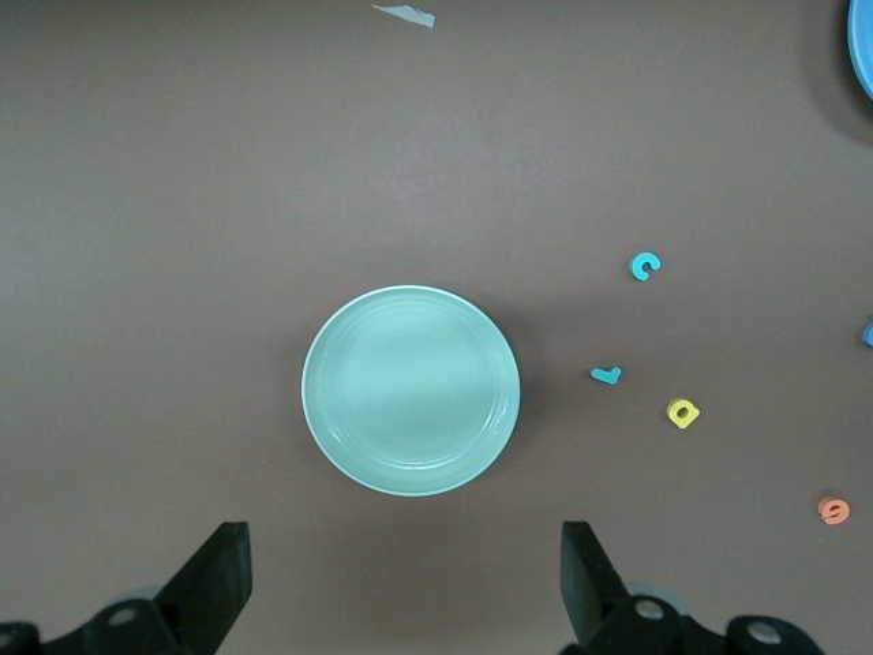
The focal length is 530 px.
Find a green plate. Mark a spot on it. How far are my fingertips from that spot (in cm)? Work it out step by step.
Where the fingertips would meet: pixel (407, 533), depth ≈ 16.4 cm
Green plate: pixel (413, 388), depth ≈ 50.0 cm
Ahead = object depth - fingertip depth = 50.0 - 16.4 = 33.6 cm
Right of the fingertips ≈ -1.5 cm
Down from the fingertips ≈ -1.1 cm
Total distance = √(ahead² + right² + down²) = √(33.6² + (-1.5)² + (-1.1)²) = 33.7 cm
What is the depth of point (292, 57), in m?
0.453
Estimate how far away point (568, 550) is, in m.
0.144
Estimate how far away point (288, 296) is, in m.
0.490
